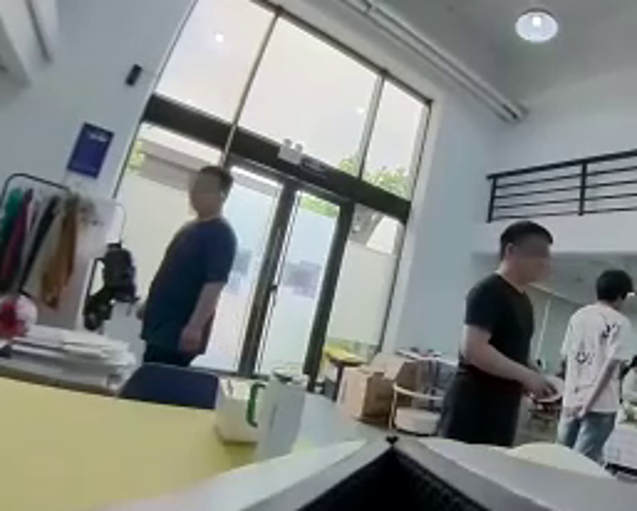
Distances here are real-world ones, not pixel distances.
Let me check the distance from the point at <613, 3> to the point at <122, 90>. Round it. 603 cm
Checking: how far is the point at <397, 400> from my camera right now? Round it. 361 cm
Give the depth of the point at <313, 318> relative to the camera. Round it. 437 cm
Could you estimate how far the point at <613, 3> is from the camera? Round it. 353 cm
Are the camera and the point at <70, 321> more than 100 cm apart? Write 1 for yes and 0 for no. 1
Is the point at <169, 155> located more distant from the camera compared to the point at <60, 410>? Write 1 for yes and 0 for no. 1
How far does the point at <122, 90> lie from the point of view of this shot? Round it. 322 cm
